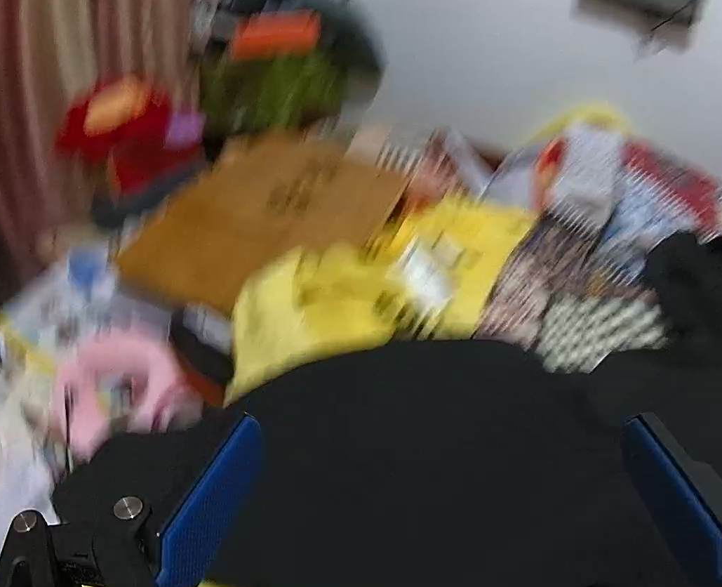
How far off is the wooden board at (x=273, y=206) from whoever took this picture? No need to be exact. around 26 in
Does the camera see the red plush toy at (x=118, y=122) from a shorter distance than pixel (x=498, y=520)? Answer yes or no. no
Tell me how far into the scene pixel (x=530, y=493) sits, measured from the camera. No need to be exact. around 10 in
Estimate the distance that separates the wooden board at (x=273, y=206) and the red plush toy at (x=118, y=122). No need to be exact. around 18 in
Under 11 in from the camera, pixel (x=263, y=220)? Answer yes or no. no
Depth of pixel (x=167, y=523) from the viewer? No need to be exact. around 3 in
